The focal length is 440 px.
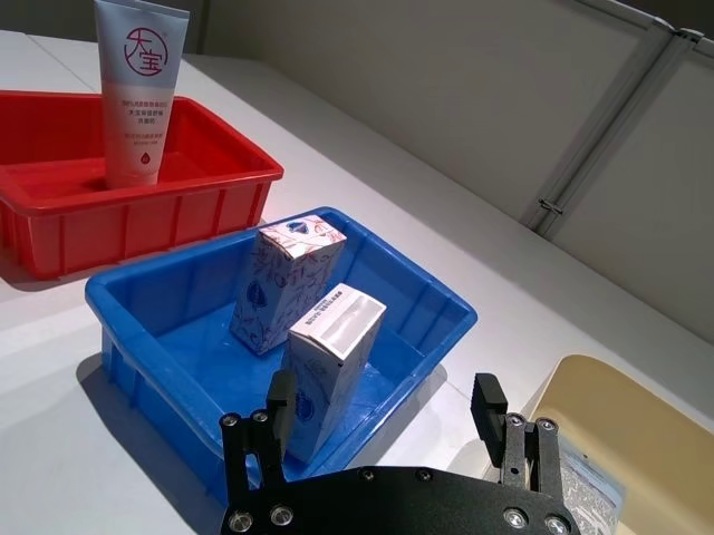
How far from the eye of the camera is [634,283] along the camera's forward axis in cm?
74.8

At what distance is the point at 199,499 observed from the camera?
251 millimetres

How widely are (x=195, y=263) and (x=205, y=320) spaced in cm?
6.2

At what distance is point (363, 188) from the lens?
0.685 metres

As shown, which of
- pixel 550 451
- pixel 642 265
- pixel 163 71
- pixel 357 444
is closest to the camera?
pixel 550 451

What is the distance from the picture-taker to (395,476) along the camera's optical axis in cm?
11.6

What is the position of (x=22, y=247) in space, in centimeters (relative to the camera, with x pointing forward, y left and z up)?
(32.0, 24.4, 1.5)

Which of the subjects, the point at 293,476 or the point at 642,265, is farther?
the point at 642,265

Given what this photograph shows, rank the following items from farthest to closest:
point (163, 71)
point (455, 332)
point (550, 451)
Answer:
point (163, 71), point (455, 332), point (550, 451)

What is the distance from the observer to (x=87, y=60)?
2.238 ft

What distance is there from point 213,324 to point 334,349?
156mm

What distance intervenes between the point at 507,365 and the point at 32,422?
0.406m

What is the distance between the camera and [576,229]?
0.777 metres

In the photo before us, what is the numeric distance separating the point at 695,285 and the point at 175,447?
0.790 metres

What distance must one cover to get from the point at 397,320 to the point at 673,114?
22.48 inches

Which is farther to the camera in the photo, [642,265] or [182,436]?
[642,265]

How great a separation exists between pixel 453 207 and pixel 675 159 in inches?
13.41

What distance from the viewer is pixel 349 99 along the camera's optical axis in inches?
37.82

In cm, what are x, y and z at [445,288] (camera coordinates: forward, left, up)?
(39.0, -8.0, -1.7)

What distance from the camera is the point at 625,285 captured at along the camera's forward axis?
75.7 cm

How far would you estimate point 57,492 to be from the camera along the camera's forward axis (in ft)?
0.753

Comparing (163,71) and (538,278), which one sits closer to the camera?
(163,71)

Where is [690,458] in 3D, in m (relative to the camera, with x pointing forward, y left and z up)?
(0.357, -0.274, -0.156)
